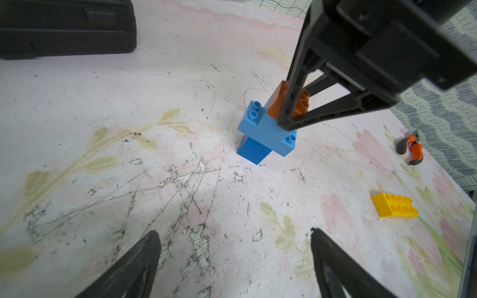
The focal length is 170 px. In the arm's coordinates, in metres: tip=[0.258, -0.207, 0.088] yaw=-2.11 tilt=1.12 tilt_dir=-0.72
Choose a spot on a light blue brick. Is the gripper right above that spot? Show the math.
Light blue brick: at (266, 131)
Going straight down, the gripper lands at: (206, 252)
Error right in the image ≈ 0.041 m
Error up in the image ≈ 0.099 m
Image right, in the arm's axes = (cos(yaw), sin(yaw)) = (cos(-2.11), sin(-2.11)) = (-0.513, -0.858)
Image up, in the arm's axes = (-sin(yaw), cos(yaw)) = (0.858, -0.513)
Move = error right · image right + error up · image up = 0.041 · (-0.513, -0.858) + 0.099 · (0.858, -0.513) = (0.064, -0.086) m
Target = tip + move = (0.258, -0.207) + (0.064, -0.086) = (0.322, -0.293) m
Distance to move = √(0.064² + (-0.086)²) = 0.107 m
Lined up (within 0.02 m)? 0.107 ≥ 0.02, so no
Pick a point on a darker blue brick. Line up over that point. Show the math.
Darker blue brick: at (252, 151)
Going straight down, the gripper lands at: (206, 252)
Error right in the image ≈ 0.042 m
Error up in the image ≈ 0.101 m
Image right, in the arm's axes = (cos(yaw), sin(yaw)) = (cos(-2.11), sin(-2.11)) = (-0.513, -0.858)
Image up, in the arm's axes = (-sin(yaw), cos(yaw)) = (0.858, -0.513)
Move = error right · image right + error up · image up = 0.042 · (-0.513, -0.858) + 0.101 · (0.858, -0.513) = (0.065, -0.088) m
Target = tip + move = (0.258, -0.207) + (0.065, -0.088) = (0.323, -0.295) m
Distance to move = √(0.065² + (-0.088)²) = 0.109 m
Already lined up (within 0.02 m)? 0.109 ≥ 0.02, so no
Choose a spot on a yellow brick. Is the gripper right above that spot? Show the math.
Yellow brick: at (393, 205)
Going straight down, the gripper lands at: (206, 252)
Error right in the image ≈ 0.282 m
Error up in the image ≈ 0.065 m
Image right, in the arm's axes = (cos(yaw), sin(yaw)) = (cos(-2.11), sin(-2.11)) = (-0.513, -0.858)
Image up, in the arm's axes = (-sin(yaw), cos(yaw)) = (0.858, -0.513)
Move = error right · image right + error up · image up = 0.282 · (-0.513, -0.858) + 0.065 · (0.858, -0.513) = (-0.089, -0.275) m
Target = tip + move = (0.258, -0.207) + (-0.089, -0.275) = (0.169, -0.482) m
Distance to move = √((-0.089)² + (-0.275)²) = 0.289 m
Lined up (within 0.02 m)? 0.289 ≥ 0.02, so no
